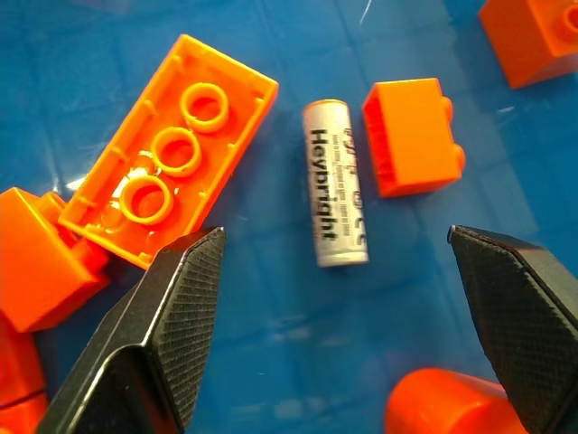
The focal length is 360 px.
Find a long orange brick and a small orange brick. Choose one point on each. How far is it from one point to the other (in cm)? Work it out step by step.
Long orange brick: pixel (172, 163), depth ≈ 10.3 cm
Small orange brick: pixel (411, 136), depth ≈ 10.3 cm
Gap across the image ≈ 6.9 cm
Depth gap = 10.3 − 10.3 = 0.0 cm
Distance = √(gap across the image² + depth gap²) = √(6.9² + 0.0²) = 6.9 cm
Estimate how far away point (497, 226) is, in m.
0.12
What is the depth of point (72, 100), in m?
0.12
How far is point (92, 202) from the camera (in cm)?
9.8
